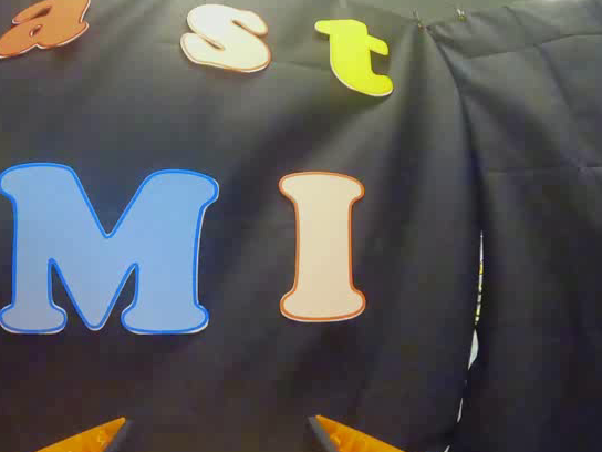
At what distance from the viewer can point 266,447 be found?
1.771ft

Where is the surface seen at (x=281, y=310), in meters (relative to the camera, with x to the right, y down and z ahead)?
(-0.030, 0.158, 0.572)

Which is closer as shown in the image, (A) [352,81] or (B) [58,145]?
(B) [58,145]

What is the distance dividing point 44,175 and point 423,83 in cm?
78.2

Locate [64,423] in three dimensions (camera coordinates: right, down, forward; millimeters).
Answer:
(-381, 369, 404)

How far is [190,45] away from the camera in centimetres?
55.7

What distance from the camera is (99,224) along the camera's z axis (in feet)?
1.536

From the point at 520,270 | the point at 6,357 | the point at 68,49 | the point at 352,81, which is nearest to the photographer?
the point at 6,357

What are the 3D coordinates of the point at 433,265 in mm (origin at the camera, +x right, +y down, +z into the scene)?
(262, 78, 660)

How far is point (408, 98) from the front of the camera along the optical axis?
2.346 ft

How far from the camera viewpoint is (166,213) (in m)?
0.513

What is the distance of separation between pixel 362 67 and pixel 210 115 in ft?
1.204

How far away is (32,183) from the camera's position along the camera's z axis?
0.428 meters

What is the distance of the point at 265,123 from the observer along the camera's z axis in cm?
59.3

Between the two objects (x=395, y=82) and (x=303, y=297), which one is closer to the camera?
(x=303, y=297)

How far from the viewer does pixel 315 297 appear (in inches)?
23.40

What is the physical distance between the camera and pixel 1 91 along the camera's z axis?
1.354ft

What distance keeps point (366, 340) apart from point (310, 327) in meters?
0.120

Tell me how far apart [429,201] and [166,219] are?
49.2cm

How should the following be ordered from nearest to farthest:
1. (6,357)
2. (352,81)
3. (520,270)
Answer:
1. (6,357)
2. (520,270)
3. (352,81)

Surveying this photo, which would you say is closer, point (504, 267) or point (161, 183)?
point (161, 183)

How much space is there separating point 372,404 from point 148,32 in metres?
0.905

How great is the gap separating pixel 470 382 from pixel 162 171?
0.762m
